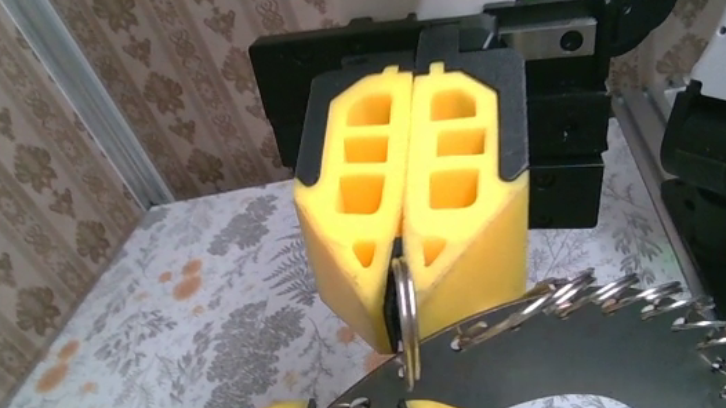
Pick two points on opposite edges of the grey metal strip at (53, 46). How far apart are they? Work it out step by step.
Real size ≈ 5.8 cm
Edge pixels: (38, 57), (71, 35)
Size in the image = √((71 - 38)² + (57 - 35)²) = 40 px
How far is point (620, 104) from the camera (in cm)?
67.3
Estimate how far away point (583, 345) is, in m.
0.113
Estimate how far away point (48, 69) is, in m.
0.783
